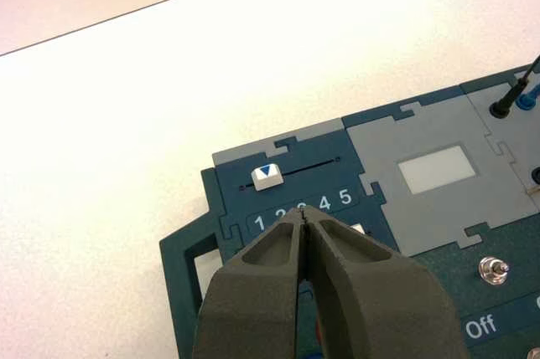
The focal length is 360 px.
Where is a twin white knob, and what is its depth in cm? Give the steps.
Location: (267, 175)
Endpoints: (252, 181), (280, 172)
Apparent size = sqrt((280 - 252)**2 + (181 - 172)**2) = 29 px
Actual size ~ 1.9 cm
Depth = focal length * actual size / apparent size = 360 * 1.9 / 29 = 23.6 cm
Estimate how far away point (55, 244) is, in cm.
32.3
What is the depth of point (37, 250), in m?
0.321
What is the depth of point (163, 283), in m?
0.307
